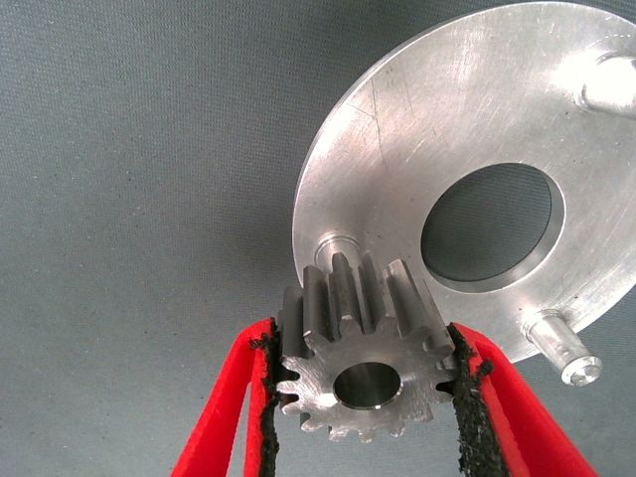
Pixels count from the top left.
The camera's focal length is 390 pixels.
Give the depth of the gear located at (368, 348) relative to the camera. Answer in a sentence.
Relative to the camera, the gear located at (368, 348) sits at a depth of 8 cm.
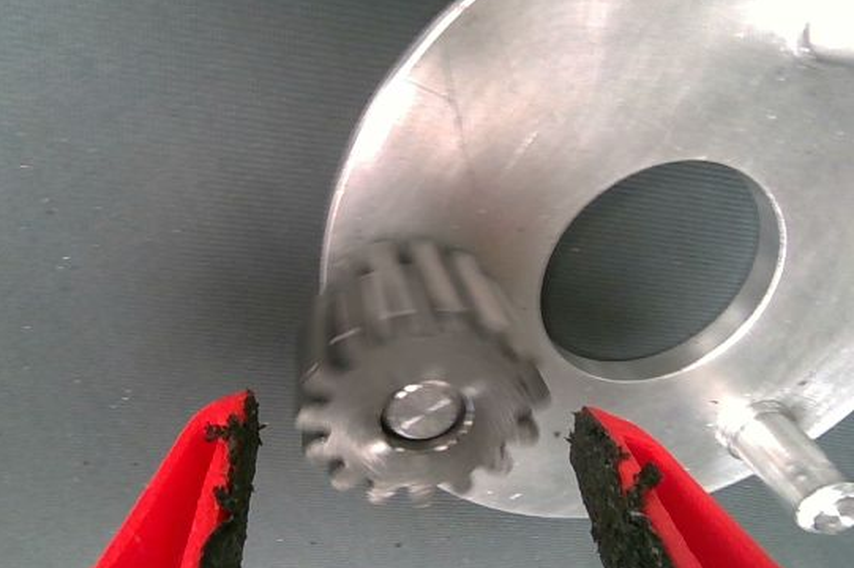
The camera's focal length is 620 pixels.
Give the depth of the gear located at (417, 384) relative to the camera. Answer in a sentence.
Relative to the camera, the gear located at (417, 384) sits at a depth of 9 cm.
